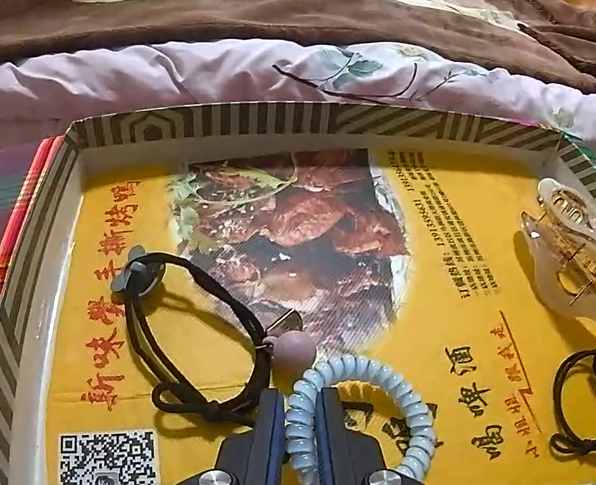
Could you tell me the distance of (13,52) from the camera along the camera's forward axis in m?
0.434

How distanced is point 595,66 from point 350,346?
995 mm

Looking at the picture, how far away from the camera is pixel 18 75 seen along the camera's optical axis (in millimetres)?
419

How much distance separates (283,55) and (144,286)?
1.384 ft

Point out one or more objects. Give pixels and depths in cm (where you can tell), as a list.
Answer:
- striped-rim tray (308, 121): 23.1 cm
- pale blue coil hair tie (361, 414)

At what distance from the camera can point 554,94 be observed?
593mm

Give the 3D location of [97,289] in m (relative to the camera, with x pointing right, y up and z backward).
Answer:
(-0.087, -0.019, -0.165)

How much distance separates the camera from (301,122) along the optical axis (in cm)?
23.1

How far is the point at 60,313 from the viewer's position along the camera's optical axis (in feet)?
0.510

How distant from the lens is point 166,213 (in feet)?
0.652

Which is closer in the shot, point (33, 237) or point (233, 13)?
point (33, 237)

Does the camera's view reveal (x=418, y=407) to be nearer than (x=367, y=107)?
Yes

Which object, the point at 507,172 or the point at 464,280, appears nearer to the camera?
the point at 464,280

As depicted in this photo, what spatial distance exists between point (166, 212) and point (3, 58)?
48.7 cm

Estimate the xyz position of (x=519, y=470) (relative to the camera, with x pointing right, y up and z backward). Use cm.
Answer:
(8.6, -8.5, -12.4)

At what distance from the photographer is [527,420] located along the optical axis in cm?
13.9

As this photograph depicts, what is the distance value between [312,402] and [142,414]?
61mm

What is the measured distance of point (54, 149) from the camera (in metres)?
0.239
